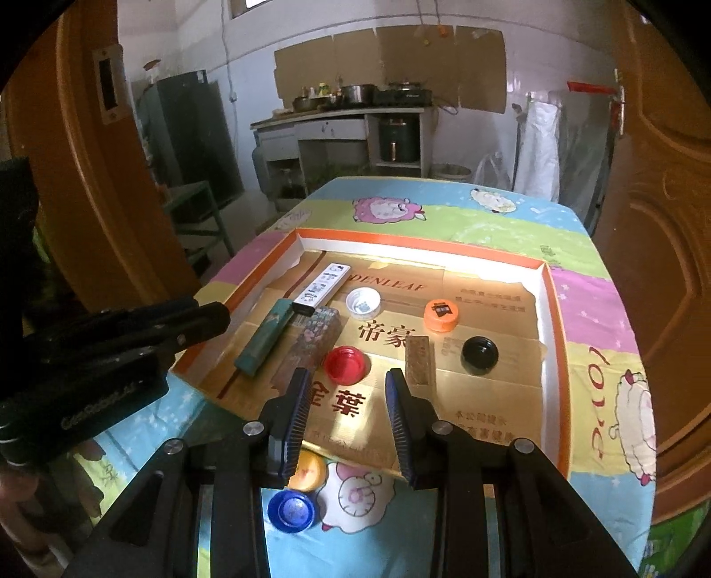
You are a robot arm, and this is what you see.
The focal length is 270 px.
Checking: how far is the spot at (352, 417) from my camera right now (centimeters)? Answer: roughly 18.3cm
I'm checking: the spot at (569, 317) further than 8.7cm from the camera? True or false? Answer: true
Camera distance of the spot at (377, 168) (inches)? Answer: roughly 62.3in
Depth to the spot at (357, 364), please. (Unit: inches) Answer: roughly 8.1in
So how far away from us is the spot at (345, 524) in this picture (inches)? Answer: roughly 5.0in
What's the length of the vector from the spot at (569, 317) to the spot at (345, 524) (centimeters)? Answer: roughly 27.5cm
